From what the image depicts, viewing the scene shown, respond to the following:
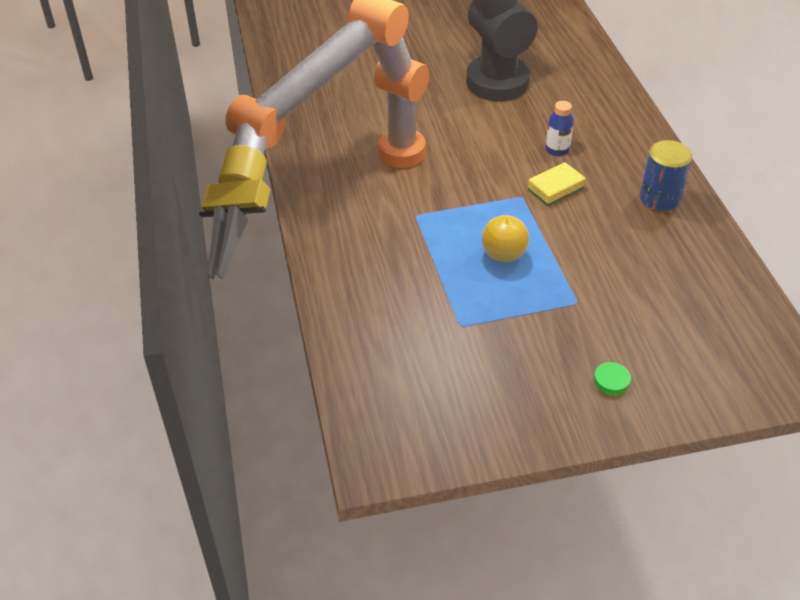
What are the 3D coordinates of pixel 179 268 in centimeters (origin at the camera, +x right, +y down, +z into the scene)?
(-33.6, -4.8, 149.0)

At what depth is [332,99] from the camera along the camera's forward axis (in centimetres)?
201.5

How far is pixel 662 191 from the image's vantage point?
1.73 metres

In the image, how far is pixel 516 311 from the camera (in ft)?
5.25

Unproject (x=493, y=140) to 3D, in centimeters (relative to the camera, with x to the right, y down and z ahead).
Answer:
(18.3, -31.3, 191.8)

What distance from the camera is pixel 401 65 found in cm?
169.3

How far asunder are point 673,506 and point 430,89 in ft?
3.36

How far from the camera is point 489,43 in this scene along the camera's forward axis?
192.4 centimetres

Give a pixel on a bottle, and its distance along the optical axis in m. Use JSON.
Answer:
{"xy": [560, 129], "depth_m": 1.837}

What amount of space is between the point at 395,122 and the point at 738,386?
763 millimetres

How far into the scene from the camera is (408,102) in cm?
177.3

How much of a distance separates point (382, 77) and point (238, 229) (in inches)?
16.11

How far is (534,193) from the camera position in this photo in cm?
179.9

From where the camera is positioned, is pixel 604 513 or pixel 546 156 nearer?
pixel 546 156

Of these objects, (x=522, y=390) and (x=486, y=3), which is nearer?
(x=522, y=390)

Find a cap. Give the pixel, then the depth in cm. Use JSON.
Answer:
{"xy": [612, 378], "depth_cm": 148.9}

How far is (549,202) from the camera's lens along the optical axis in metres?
1.78

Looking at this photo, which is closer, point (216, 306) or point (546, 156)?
point (546, 156)

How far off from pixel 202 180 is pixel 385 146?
113.6 cm
